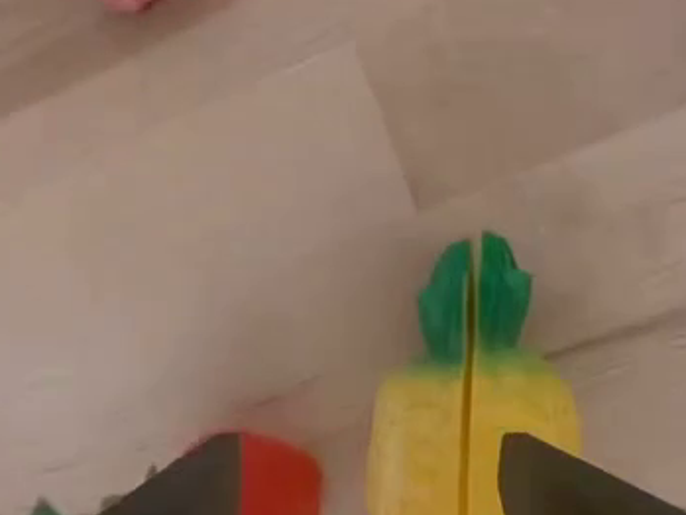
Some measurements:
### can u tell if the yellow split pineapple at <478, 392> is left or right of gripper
Right

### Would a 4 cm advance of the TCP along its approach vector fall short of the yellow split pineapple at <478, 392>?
No

